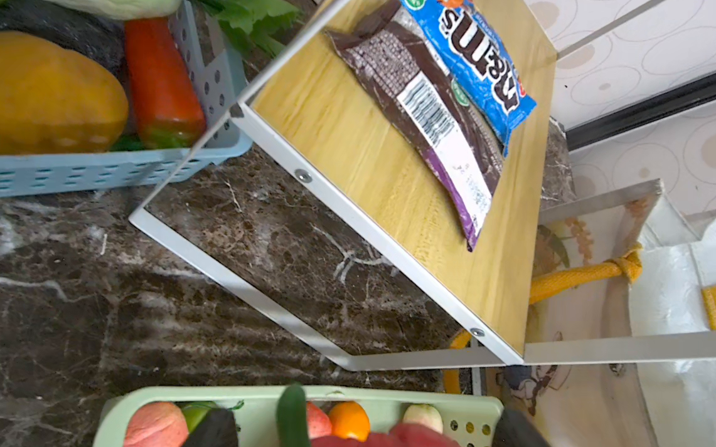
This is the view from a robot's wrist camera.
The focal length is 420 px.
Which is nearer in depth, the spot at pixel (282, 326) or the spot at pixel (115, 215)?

spot at pixel (115, 215)

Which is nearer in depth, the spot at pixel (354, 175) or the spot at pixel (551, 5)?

spot at pixel (354, 175)

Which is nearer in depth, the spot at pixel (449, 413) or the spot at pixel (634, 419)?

spot at pixel (634, 419)

